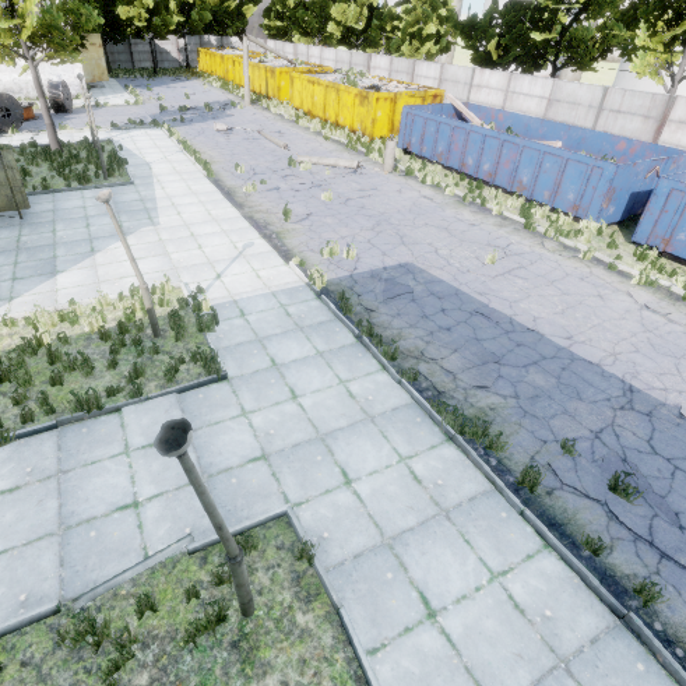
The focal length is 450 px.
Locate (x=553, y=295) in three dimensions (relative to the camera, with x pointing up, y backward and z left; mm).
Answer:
(1332, -12274, -5527)

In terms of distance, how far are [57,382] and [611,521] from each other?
9.50 m

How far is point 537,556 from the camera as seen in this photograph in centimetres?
655

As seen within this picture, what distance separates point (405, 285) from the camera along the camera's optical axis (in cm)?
1180

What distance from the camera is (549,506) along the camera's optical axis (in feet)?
23.6

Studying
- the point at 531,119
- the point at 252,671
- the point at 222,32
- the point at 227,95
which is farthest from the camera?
the point at 222,32

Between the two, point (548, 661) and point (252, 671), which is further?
point (548, 661)

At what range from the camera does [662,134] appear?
64.2ft

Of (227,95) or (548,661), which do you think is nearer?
(548,661)

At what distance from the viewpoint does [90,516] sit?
6314 mm

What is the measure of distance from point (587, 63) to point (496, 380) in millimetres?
24221

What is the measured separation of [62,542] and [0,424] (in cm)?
272

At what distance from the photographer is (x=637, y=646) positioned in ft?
19.1

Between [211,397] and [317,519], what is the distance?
3.06m

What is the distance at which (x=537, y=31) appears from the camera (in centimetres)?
2395

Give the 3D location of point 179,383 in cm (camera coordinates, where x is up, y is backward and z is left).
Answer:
(-75, -852, 319)

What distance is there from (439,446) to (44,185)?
17375 mm

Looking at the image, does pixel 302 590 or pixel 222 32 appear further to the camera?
pixel 222 32

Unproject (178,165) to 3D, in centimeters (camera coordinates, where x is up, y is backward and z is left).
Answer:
(839, -1977, 779)

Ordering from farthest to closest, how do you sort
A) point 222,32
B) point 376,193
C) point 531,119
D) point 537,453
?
point 222,32
point 531,119
point 376,193
point 537,453

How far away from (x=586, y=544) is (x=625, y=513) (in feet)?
3.16

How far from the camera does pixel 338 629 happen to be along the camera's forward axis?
559cm

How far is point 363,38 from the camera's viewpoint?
3922 centimetres
